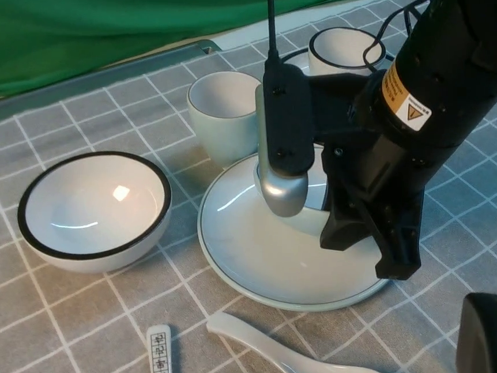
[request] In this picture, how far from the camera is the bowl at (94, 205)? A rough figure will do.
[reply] I'd estimate 44 cm.
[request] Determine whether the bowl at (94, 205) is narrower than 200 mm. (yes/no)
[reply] Yes
